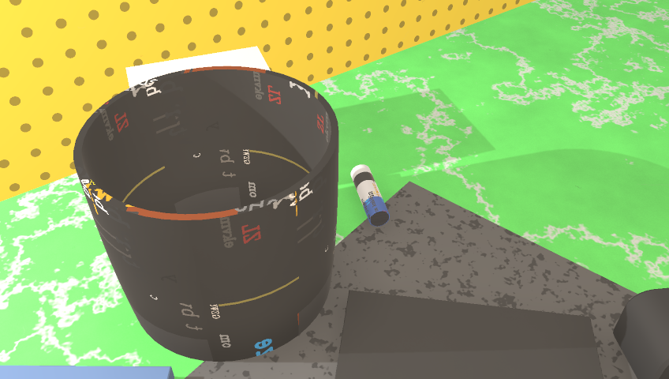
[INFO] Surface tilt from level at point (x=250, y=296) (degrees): 88°
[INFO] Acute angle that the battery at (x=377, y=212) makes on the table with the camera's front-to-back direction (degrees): 13°
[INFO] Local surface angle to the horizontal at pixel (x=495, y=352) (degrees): 0°
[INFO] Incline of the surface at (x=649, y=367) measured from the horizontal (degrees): 90°
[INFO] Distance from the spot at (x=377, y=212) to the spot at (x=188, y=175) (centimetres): 12.3 cm
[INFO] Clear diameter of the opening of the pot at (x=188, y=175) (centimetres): 12.1 cm
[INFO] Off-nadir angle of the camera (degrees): 49°
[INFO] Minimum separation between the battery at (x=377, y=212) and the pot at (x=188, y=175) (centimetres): 3.4 cm
